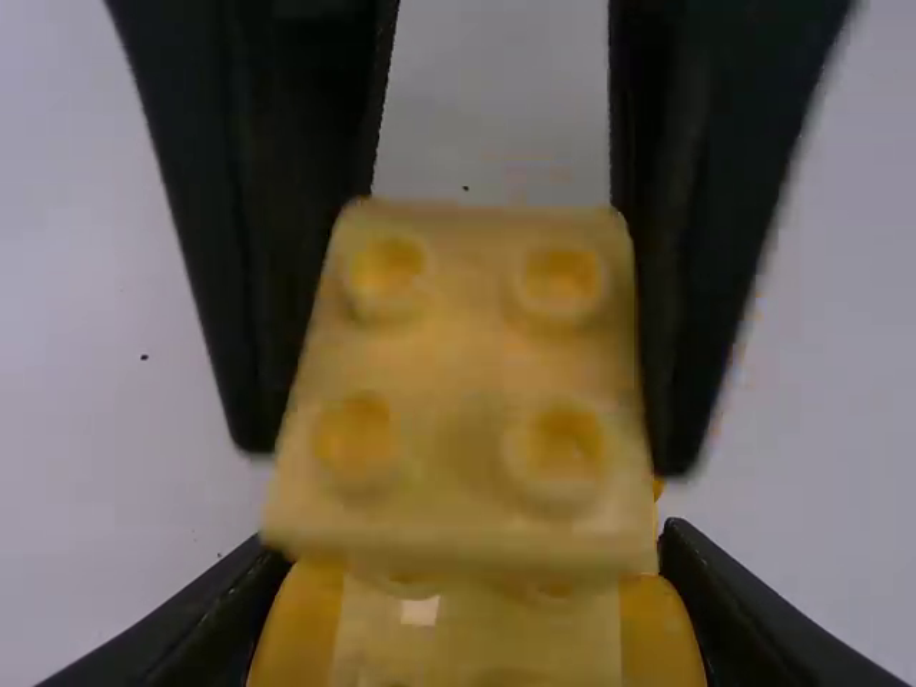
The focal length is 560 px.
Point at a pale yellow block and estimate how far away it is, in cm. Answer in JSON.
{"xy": [463, 432], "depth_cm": 5.3}
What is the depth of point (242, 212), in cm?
4.5
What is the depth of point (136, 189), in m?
0.143
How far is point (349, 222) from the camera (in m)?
0.059
